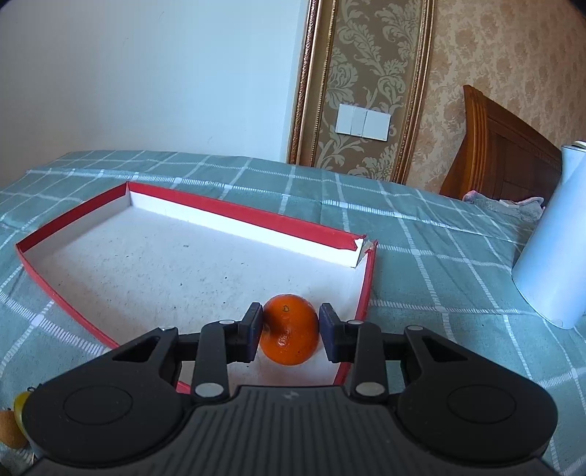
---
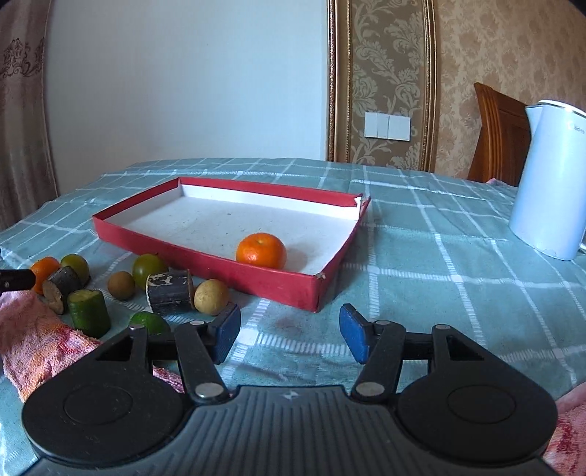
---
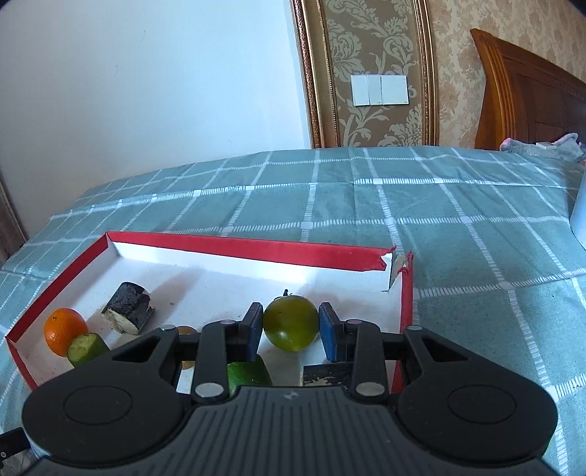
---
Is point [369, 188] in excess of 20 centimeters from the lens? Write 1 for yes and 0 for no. 1
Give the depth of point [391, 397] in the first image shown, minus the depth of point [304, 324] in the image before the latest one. -14.2 centimeters.
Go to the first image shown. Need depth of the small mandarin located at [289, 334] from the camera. 13.5 centimeters.
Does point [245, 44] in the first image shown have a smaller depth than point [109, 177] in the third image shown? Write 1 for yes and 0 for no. 1
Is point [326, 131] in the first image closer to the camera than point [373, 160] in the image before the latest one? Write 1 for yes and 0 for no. 1
